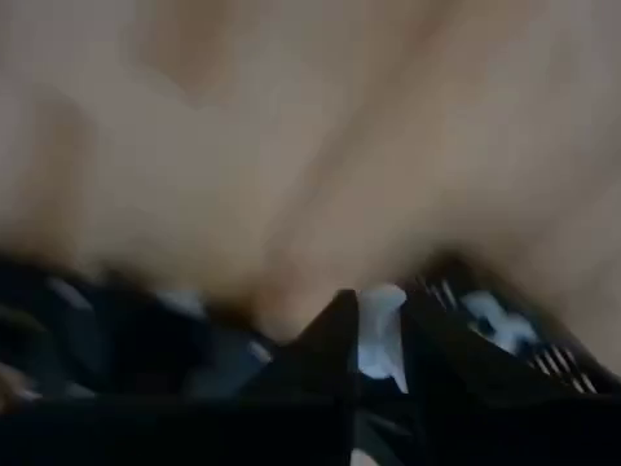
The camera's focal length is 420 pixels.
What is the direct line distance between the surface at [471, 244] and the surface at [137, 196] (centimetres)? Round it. Roughly 18 cm.
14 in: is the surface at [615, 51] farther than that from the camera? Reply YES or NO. NO
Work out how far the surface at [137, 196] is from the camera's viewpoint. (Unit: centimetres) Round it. 21 cm or so.
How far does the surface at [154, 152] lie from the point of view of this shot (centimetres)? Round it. Roughly 20 cm.
